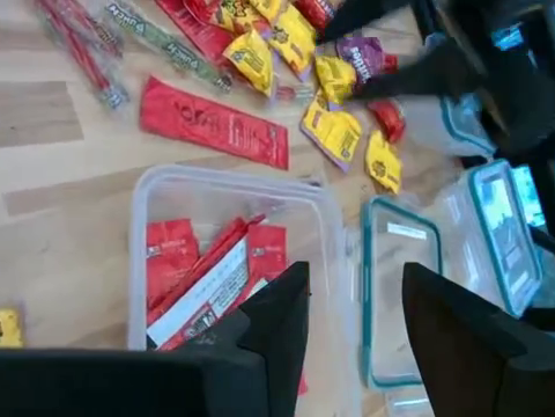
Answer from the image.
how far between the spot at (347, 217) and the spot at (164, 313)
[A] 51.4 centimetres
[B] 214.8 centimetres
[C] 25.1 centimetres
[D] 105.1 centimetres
[C]
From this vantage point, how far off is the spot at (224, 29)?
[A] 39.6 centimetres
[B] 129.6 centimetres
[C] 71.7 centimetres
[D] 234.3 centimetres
[A]
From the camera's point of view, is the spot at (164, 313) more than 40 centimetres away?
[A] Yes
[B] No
[B]
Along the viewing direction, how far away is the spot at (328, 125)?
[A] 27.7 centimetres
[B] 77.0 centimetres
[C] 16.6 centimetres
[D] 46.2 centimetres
[D]
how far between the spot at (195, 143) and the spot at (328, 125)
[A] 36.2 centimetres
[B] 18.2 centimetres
[B]
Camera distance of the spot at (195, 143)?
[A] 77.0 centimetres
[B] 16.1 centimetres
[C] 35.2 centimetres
[C]
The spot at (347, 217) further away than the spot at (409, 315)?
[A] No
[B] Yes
[B]
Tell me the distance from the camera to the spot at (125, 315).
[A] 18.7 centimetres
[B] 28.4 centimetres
[B]
